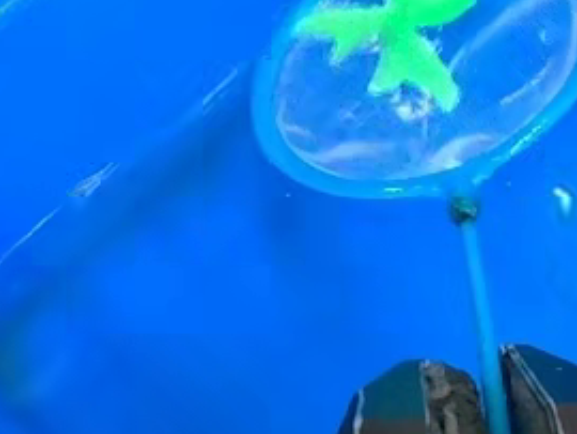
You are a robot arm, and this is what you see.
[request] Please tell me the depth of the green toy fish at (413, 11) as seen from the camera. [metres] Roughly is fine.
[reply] around 0.17 m
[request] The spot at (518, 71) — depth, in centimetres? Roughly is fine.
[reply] around 15 cm
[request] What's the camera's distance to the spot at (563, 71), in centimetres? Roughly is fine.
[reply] around 14 cm
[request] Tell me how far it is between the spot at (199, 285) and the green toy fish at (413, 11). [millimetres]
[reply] around 96 mm
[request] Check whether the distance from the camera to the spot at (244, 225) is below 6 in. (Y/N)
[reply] N
